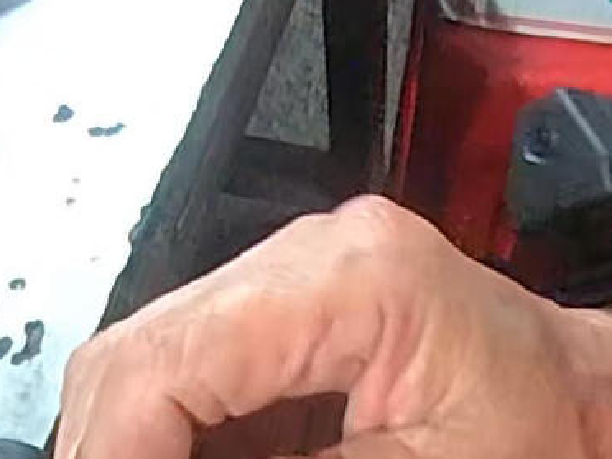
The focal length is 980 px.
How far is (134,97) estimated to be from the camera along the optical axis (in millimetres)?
308

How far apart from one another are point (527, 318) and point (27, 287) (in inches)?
5.85

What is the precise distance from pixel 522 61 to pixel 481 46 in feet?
0.075

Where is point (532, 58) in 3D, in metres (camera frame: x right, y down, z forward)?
(0.119, -0.090, 0.508)

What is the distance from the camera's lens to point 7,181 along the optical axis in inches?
11.46

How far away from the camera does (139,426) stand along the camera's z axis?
150 millimetres

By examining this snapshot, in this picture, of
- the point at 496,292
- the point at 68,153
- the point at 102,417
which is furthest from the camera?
the point at 68,153

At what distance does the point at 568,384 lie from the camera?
17.5 cm

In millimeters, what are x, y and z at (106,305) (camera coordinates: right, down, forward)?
(-53, 20, 265)

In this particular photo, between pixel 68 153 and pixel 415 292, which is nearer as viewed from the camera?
pixel 415 292

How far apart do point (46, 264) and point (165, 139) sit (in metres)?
0.052

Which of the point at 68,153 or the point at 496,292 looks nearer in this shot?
the point at 496,292

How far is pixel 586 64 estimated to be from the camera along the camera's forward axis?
1.653 ft

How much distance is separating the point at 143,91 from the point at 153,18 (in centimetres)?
3.6

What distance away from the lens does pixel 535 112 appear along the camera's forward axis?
0.222m

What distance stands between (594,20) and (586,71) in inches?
1.13

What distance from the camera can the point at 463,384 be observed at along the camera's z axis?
0.165m

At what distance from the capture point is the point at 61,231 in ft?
0.918

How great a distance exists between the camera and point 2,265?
27.3 centimetres

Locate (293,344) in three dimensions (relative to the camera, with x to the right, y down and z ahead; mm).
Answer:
(-2, 18, 154)

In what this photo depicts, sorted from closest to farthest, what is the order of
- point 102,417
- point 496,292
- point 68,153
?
point 102,417 < point 496,292 < point 68,153

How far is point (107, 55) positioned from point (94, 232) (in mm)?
72
